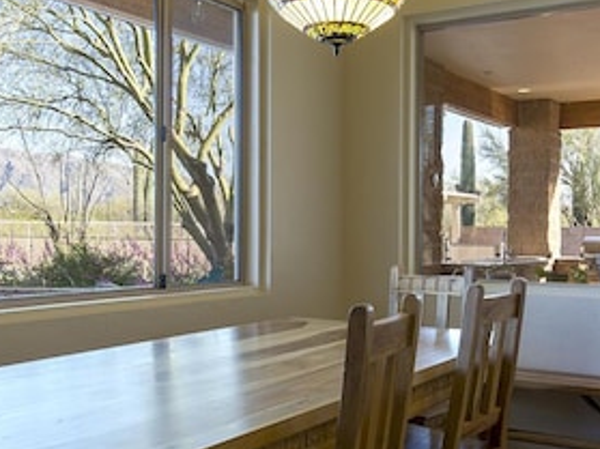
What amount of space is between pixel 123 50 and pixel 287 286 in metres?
1.50

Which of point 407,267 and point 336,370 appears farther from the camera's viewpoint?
point 407,267

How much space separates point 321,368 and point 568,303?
2.12 m

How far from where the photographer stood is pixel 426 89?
14.8 feet

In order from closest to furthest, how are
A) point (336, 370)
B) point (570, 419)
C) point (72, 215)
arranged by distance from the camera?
point (336, 370)
point (72, 215)
point (570, 419)

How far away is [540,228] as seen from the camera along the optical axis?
13.5 ft

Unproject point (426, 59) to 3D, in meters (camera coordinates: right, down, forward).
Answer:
(0.75, -0.97, 4.52)

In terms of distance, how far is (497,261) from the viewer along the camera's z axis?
4.28 metres

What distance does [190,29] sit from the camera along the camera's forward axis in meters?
3.81

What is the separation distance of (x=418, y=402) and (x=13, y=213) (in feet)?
5.58

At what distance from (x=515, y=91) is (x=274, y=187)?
145 centimetres

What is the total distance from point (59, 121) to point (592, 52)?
2.66 m

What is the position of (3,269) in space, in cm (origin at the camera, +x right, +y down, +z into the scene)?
(-111, 17, 291)

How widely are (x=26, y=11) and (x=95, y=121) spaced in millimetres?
502

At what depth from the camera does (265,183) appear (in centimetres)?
407

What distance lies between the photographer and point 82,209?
10.6 feet

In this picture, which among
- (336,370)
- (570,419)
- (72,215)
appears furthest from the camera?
(570,419)

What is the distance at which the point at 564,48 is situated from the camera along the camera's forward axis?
409 cm

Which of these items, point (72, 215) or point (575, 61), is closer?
point (72, 215)

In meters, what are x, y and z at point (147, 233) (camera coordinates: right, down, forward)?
(-0.70, 0.04, 3.54)

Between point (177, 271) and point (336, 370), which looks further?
point (177, 271)

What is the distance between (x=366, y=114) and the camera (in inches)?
179

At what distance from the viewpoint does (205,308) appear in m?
3.64
